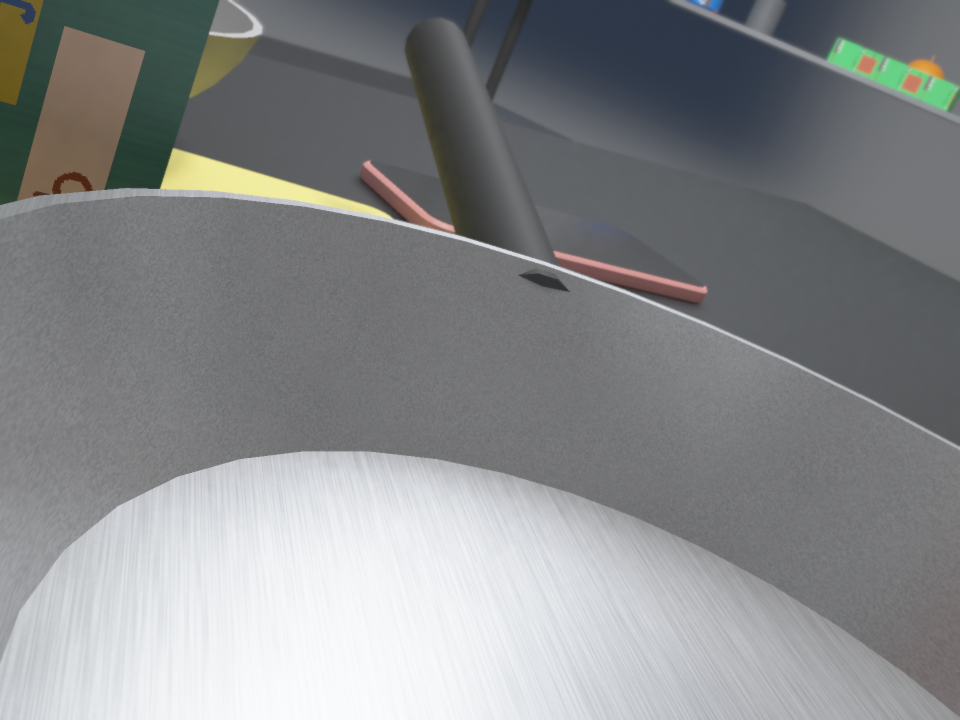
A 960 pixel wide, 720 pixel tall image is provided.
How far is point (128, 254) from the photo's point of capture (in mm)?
185

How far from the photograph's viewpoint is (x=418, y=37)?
1.260 feet

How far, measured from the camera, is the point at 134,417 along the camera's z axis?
0.185m

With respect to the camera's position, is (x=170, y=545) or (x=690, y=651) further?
(x=690, y=651)

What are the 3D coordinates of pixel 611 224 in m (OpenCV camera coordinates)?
(0.070, -0.073, 0.614)

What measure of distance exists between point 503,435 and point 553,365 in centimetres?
2.0

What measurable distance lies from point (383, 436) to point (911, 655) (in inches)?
4.66

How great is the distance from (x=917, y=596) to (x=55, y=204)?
18.6 centimetres

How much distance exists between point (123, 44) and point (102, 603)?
0.344 ft

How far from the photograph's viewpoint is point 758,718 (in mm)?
197

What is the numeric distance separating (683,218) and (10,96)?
1.888 ft

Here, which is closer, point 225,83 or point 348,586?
point 348,586

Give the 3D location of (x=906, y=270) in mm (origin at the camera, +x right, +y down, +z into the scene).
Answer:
(360, -76, 968)

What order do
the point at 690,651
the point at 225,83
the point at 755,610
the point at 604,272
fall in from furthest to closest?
the point at 225,83
the point at 604,272
the point at 755,610
the point at 690,651

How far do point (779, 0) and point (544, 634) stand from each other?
1.694m

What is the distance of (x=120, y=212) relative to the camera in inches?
7.24

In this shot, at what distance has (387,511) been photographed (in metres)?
0.213

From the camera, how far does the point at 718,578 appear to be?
0.798 feet

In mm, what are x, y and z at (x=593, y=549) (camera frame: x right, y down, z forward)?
(23, 38, 232)

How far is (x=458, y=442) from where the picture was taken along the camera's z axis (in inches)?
9.64

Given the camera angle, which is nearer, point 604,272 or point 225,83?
point 604,272

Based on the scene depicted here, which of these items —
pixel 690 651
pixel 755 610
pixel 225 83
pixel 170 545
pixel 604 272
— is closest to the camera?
pixel 170 545

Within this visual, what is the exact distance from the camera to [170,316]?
0.194m
